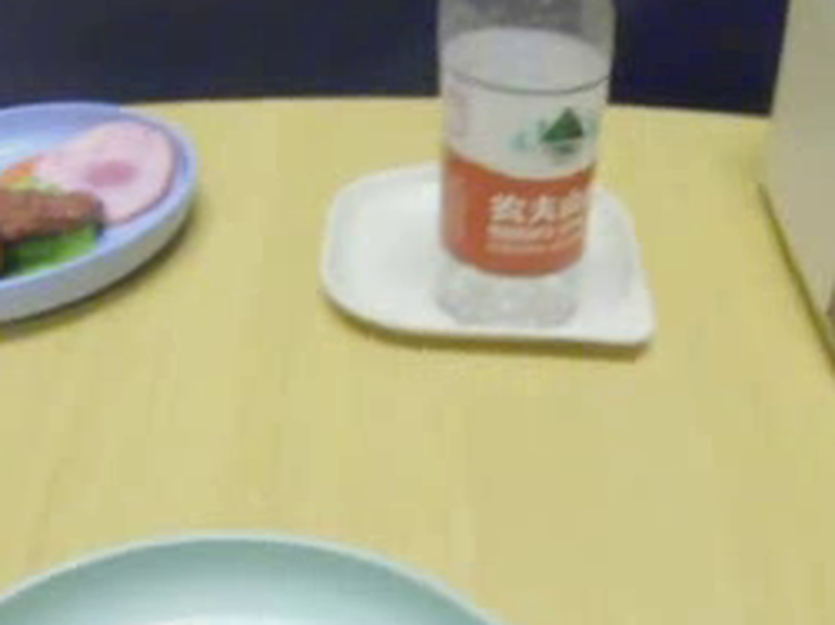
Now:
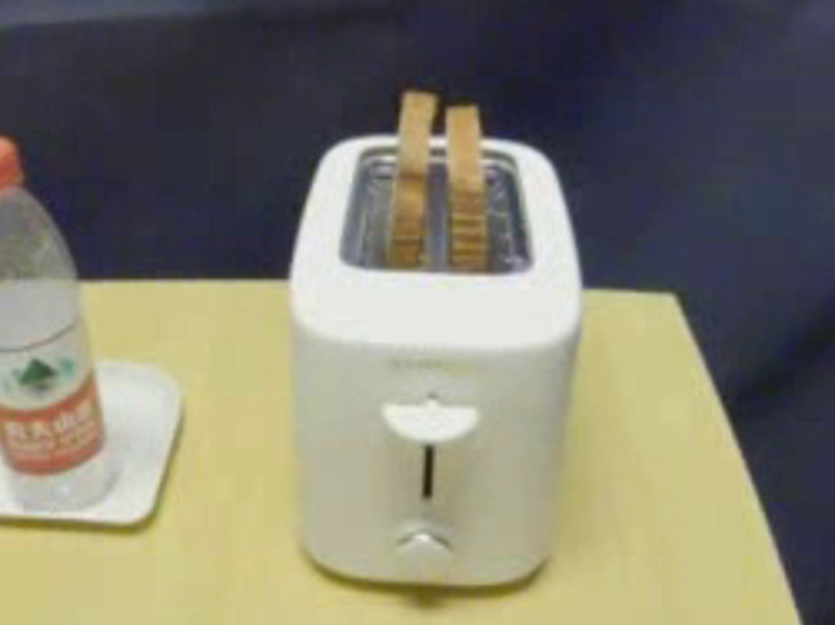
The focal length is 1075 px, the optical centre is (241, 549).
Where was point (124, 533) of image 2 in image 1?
[619, 356]
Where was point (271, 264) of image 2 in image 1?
hidden
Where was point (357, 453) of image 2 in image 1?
out of view
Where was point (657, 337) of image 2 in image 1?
out of view
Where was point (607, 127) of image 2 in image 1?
out of view
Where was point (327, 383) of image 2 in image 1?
out of view
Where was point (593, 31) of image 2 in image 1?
out of view
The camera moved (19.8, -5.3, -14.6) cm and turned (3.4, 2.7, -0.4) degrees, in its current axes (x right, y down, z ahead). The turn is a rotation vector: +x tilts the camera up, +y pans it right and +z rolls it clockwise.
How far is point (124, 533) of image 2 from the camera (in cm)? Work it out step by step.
Same point in image 1: (619, 356)
Lens distortion: too large to triangulate
Estimated depth ≈ 57.5 cm
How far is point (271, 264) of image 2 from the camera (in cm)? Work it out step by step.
Same point in image 1: hidden, so can't triangulate
Estimated depth ≈ 88.3 cm
